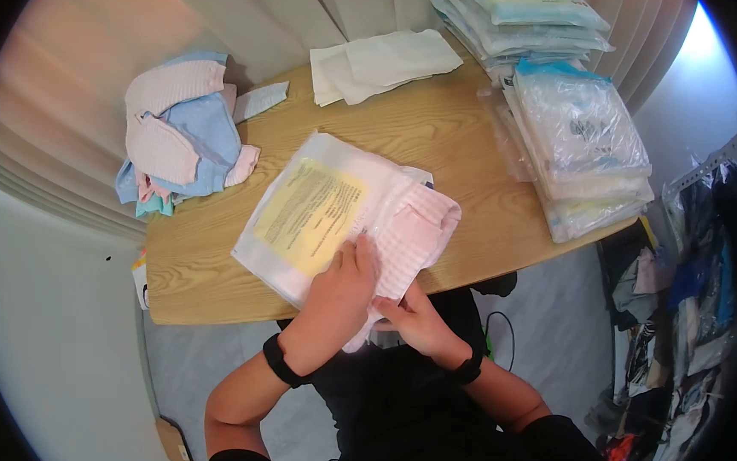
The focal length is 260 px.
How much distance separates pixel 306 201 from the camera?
428 mm

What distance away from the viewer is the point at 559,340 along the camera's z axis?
2.764 ft

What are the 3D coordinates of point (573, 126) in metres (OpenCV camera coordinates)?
(0.389, -0.191, 0.351)

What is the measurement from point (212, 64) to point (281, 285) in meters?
0.524

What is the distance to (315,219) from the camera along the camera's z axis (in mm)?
415

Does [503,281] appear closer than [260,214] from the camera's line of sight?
No

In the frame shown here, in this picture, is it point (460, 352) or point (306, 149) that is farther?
point (306, 149)

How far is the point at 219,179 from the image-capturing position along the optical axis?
49.0 cm

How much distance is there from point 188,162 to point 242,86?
1.007 ft

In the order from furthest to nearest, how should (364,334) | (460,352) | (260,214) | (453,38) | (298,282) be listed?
(453,38) → (260,214) → (298,282) → (364,334) → (460,352)

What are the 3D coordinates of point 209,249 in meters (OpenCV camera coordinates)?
(-0.336, 0.042, 0.478)

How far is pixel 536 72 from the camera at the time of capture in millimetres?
357

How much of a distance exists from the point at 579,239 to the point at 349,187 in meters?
0.410

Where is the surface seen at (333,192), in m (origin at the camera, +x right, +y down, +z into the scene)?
(-0.058, -0.064, 0.430)

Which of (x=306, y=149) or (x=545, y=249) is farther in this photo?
(x=306, y=149)

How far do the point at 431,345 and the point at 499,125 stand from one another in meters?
0.382

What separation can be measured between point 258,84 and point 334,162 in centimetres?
43.1

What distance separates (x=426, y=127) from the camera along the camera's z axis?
17.49 inches

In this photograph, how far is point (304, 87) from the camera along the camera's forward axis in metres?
0.540

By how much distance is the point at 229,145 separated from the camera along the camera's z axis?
0.489 meters

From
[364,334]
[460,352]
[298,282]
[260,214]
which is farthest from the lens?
[260,214]

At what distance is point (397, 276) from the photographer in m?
0.340

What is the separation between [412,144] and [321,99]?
21.6 centimetres
